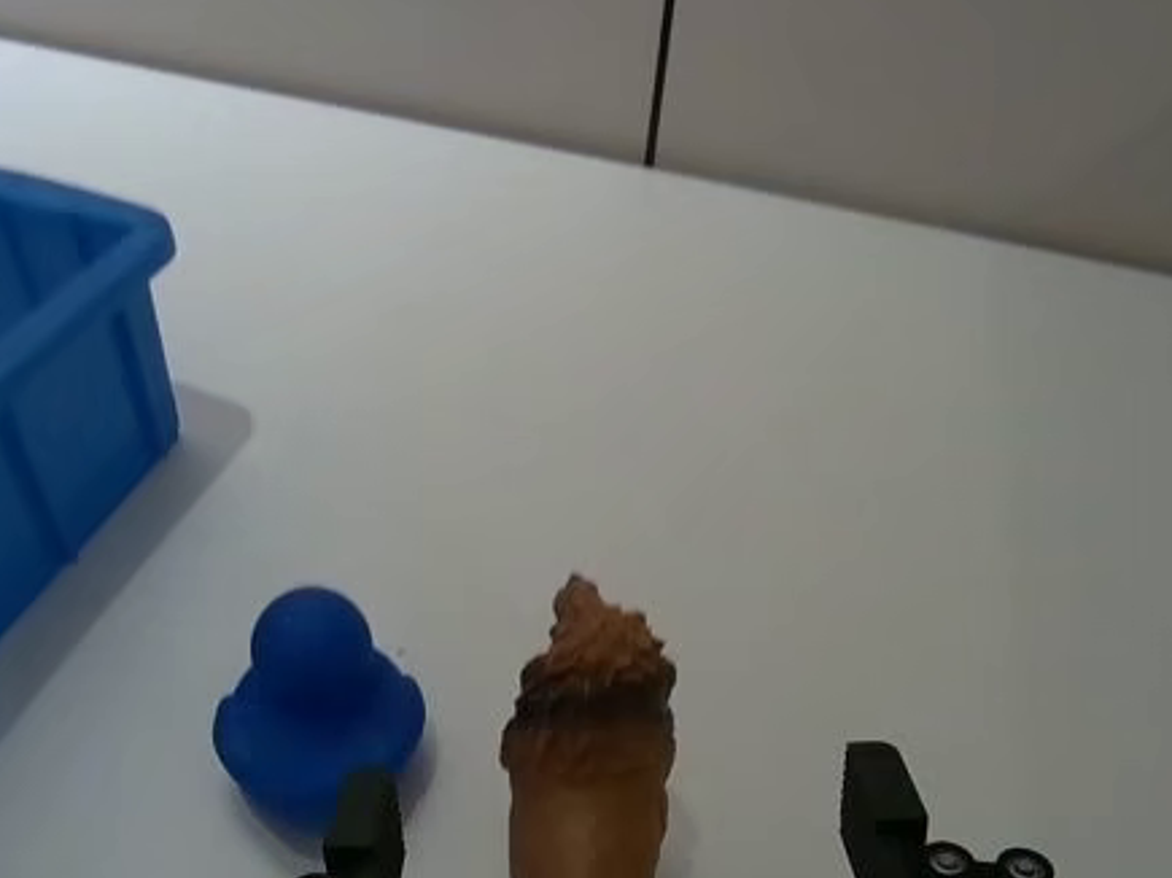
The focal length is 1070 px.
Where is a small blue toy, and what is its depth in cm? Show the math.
Position in the image: (321, 709)
Edges: (227, 772), (378, 654)
Apparent span = √((378 − 227)² + (772 − 654)²) = 192 px
Actual span ≈ 4.1 cm
Depth = focal length × actual span ÷ apparent span = 1070 × 4.1 ÷ 192 = 22.8 cm
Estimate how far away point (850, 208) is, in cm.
46.8
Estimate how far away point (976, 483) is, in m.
0.344
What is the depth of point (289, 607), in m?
0.232
